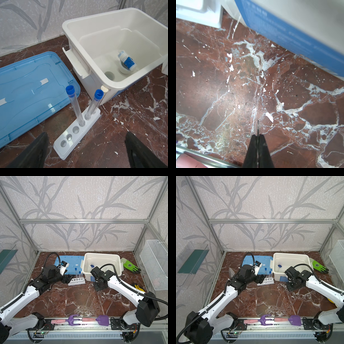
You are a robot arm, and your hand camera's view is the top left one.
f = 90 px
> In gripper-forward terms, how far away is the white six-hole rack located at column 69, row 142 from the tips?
8.3 centimeters
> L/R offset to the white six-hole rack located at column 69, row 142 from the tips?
Left 4.1 centimeters
